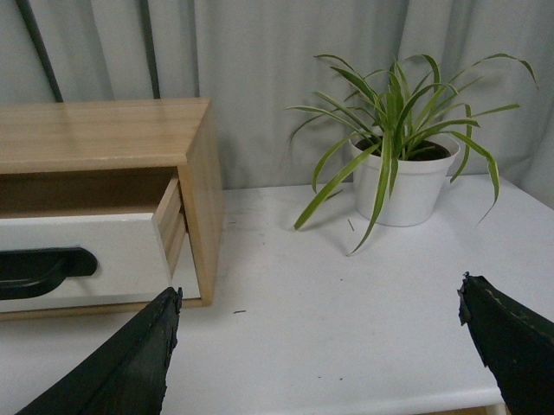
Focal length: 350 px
Which is closest to the camera between the spot at (132, 15) and the spot at (96, 281)?
The spot at (96, 281)
How far does the camera sit from the spot at (307, 65), in cm?
~63.7 centimeters
Can you tell how far the spot at (307, 159) is from the camera, in cm?
~74.4 centimeters
Measure how far the spot at (541, 52) and the spot at (307, 159) are from each other. Answer in cm.
~47.7 centimeters
What's the camera depth reading for the spot at (173, 151), in cm?
~35.8 centimeters
What's the camera's distance to the spot at (541, 52), in cm?
~63.7 centimeters
